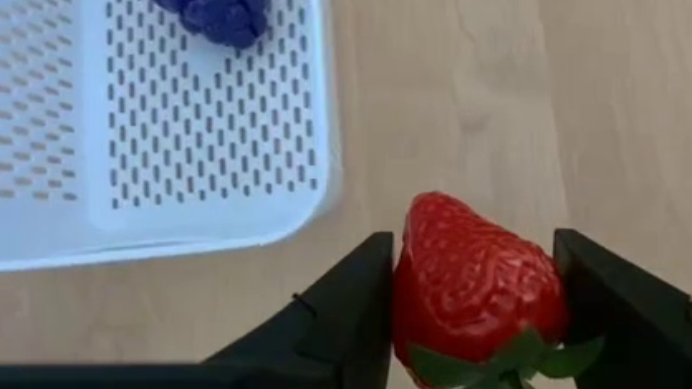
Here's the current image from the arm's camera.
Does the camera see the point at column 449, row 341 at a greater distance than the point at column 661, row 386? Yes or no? yes
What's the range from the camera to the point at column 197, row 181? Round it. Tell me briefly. Maybe 27 cm.
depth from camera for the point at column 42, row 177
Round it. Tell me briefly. Roughly 26 cm.
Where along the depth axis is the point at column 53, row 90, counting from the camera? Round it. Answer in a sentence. I'd estimate 27 cm.
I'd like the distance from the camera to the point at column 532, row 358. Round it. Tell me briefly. 8 cm, roughly.
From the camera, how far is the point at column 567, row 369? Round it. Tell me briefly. Around 8 cm.
